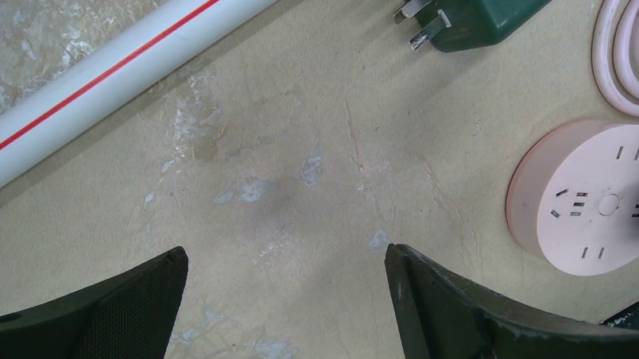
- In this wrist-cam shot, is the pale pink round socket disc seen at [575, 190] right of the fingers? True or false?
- true
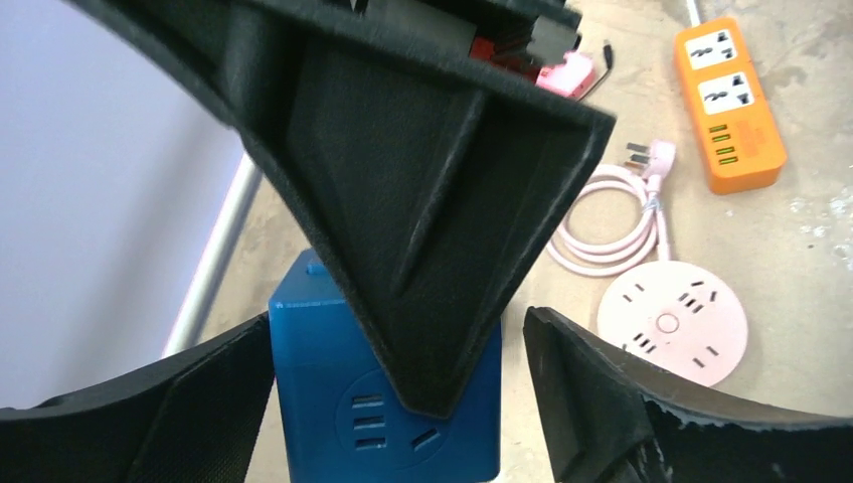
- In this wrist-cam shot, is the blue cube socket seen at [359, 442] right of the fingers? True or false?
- false
